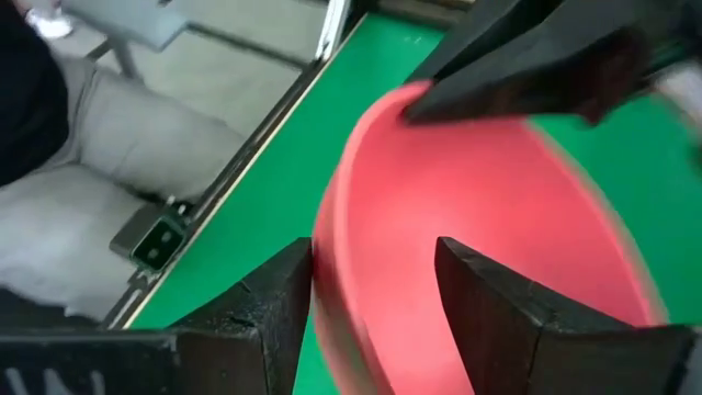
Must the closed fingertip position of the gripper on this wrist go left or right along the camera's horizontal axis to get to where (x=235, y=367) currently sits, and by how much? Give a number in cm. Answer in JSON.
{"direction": "left", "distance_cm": 2.6}

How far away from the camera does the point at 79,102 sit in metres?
0.66

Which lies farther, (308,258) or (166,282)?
(166,282)

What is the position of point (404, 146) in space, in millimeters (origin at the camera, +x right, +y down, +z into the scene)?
(23, -22, 155)

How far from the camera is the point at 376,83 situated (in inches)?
18.05

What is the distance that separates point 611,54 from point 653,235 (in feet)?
1.01

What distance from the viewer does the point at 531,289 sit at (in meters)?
0.07

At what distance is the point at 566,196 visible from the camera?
0.557ft

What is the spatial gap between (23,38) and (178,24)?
25.5cm

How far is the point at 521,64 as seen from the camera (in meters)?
0.12

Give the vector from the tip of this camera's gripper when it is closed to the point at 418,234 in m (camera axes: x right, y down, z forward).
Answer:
(0.022, -0.001, 0.063)

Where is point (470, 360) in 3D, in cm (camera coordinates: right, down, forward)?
(2.9, 4.0, 8.7)

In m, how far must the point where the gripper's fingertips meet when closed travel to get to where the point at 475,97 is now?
0.07

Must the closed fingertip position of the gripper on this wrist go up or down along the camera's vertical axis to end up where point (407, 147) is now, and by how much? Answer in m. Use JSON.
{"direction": "up", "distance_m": 0.040}

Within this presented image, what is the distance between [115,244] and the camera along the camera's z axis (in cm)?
29.4

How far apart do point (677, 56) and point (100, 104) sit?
81.2 centimetres

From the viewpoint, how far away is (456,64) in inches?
5.38

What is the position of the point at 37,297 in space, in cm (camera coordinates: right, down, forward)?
(-51.5, 16.6, 58.5)

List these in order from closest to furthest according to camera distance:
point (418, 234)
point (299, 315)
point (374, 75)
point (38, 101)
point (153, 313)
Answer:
point (299, 315)
point (418, 234)
point (153, 313)
point (374, 75)
point (38, 101)

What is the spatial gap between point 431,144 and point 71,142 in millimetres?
735

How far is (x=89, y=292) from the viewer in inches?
22.98

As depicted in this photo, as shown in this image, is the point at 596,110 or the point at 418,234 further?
the point at 418,234

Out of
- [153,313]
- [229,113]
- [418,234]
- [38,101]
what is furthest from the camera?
[229,113]

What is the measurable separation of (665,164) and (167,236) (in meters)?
0.51

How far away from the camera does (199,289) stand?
0.32 m

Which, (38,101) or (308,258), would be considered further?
(38,101)

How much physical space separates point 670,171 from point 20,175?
905 millimetres
